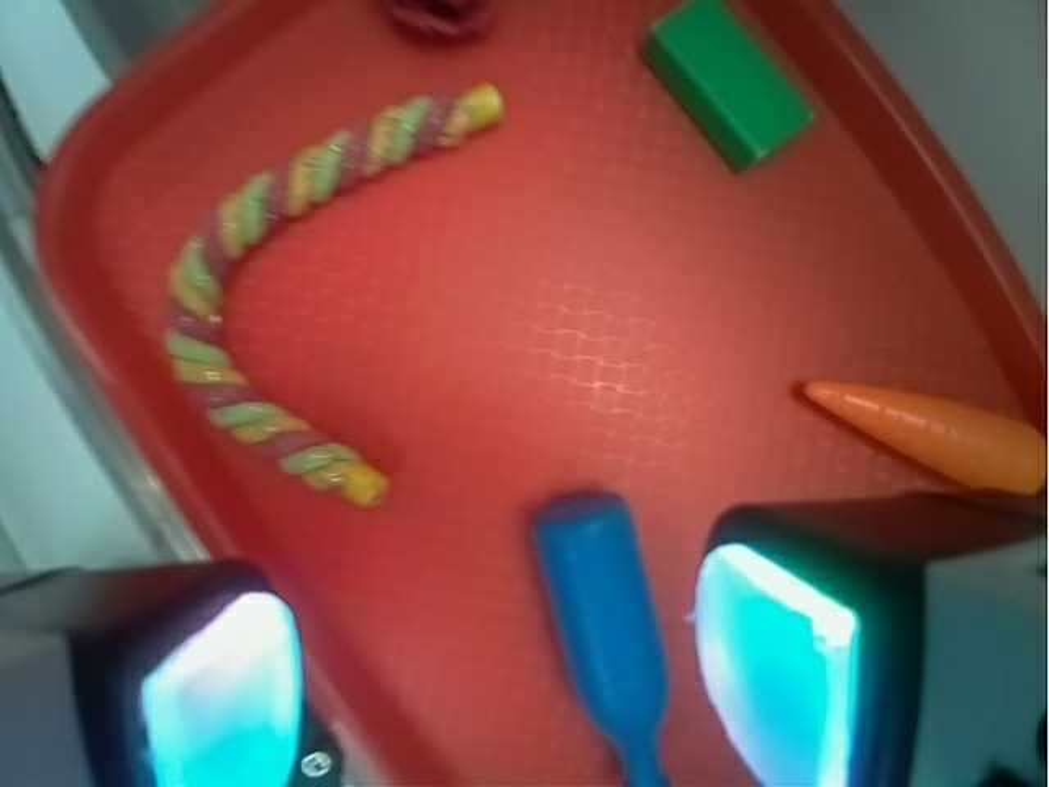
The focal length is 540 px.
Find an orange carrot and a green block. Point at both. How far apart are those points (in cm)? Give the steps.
Orange carrot: pixel (980, 450), depth ≈ 16.3 cm
Green block: pixel (700, 53), depth ≈ 17.5 cm
Gap across the image ≈ 16.1 cm
Depth gap = 17.5 - 16.3 = 1.2 cm
Straight-line distance = sqrt(gap across the image^2 + depth gap^2) = sqrt(16.1^2 + 1.2^2) = 16.1 cm
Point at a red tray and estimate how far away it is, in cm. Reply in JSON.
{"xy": [563, 304], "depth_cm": 18.7}
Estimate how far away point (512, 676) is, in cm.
18.7
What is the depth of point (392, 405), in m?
0.189
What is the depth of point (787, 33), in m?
0.182
